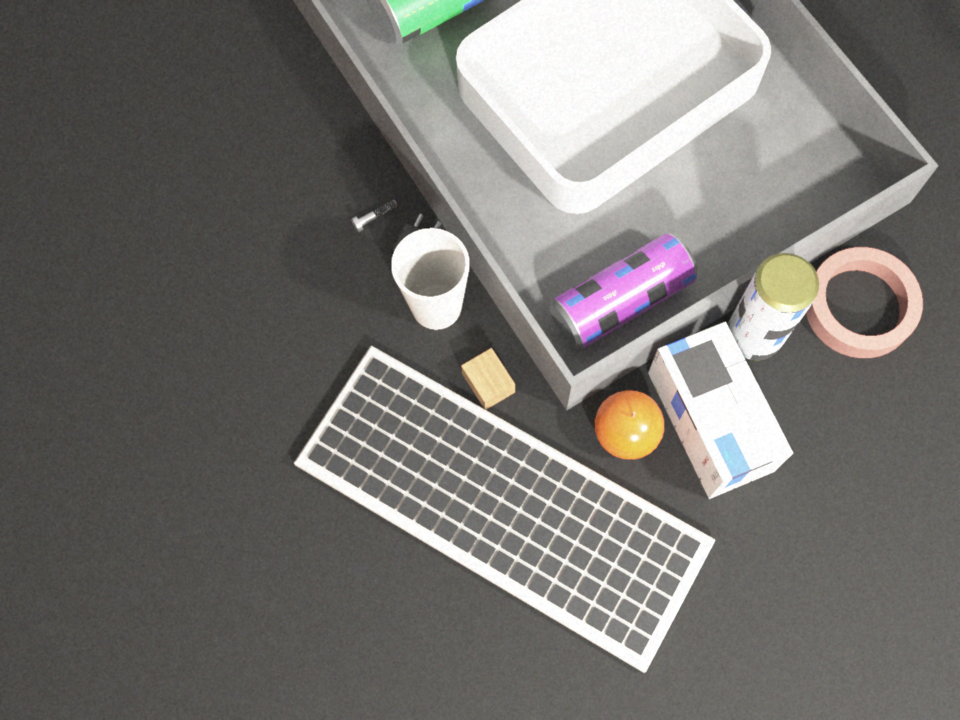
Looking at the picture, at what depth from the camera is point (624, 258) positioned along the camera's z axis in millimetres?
1047

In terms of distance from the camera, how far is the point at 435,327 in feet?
3.50

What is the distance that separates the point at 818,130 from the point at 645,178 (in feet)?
0.60

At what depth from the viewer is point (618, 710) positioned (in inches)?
37.85

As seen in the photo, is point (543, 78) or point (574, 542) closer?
point (574, 542)

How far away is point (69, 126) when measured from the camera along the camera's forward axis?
1150mm

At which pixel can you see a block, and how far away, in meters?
(488, 379), 1.031 meters

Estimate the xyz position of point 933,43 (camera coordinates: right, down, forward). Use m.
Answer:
(0.466, -0.325, 1.164)

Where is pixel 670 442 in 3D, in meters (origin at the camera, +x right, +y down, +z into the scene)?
(0.174, 0.075, 1.035)

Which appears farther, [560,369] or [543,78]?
[543,78]

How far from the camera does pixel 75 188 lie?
1128 millimetres

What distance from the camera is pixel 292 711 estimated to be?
966mm

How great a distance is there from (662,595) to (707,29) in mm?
581

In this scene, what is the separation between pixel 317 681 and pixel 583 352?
1.244ft

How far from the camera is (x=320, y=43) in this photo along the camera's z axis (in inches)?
46.33

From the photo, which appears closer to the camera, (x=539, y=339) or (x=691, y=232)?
(x=539, y=339)

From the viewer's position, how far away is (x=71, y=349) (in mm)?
1074

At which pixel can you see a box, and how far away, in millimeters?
(718, 410), 970 millimeters

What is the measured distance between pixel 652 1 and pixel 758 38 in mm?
130
